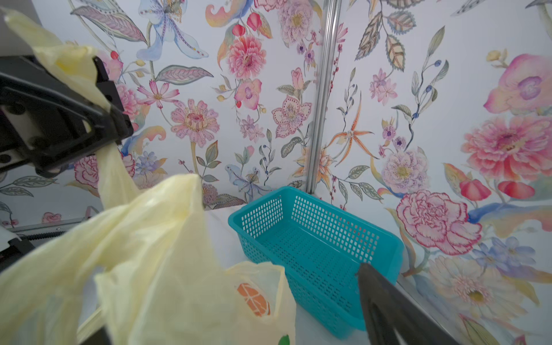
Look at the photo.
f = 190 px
The gap from the gripper tips to the plastic bag at (169,298) is around 46 millimetres.
